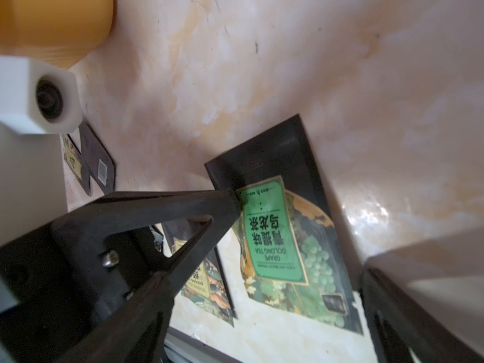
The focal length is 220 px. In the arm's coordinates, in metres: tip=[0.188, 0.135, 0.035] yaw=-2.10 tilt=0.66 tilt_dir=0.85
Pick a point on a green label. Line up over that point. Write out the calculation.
Green label: at (275, 235)
Going straight down, the gripper lands at: (298, 250)
Offset right in the image ≈ -0.015 m
Offset up in the image ≈ 0.002 m
Image right, in the arm's axes = (cos(yaw), sin(yaw)) = (cos(-2.10), sin(-2.10)) = (-0.505, -0.863)
Image up, in the arm's axes = (-sin(yaw), cos(yaw)) = (0.863, -0.505)
Move = offset right × image right + offset up × image up = -0.015 × (-0.505, -0.863) + 0.002 × (0.863, -0.505) = (0.009, 0.012) m
New position = tip + move = (0.188, 0.135) + (0.009, 0.012) = (0.197, 0.147) m
Length of the move = √(0.009² + 0.012²) = 0.015 m
Lined up to begin with (within 0.02 m)? 0.015 < 0.02, so yes
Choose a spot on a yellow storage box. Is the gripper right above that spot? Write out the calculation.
Yellow storage box: at (50, 11)
Going straight down, the gripper lands at: (298, 250)
Offset right in the image ≈ -0.145 m
Offset up in the image ≈ 0.113 m
Image right, in the arm's axes = (cos(yaw), sin(yaw)) = (cos(-2.10), sin(-2.10)) = (-0.505, -0.863)
Image up, in the arm's axes = (-sin(yaw), cos(yaw)) = (0.863, -0.505)
Move = offset right × image right + offset up × image up = -0.145 × (-0.505, -0.863) + 0.113 × (0.863, -0.505) = (0.171, 0.068) m
New position = tip + move = (0.188, 0.135) + (0.171, 0.068) = (0.359, 0.203) m
Length of the move = √(0.171² + 0.068²) = 0.184 m
Lined up (within 0.02 m)? 0.184 ≥ 0.02, so no
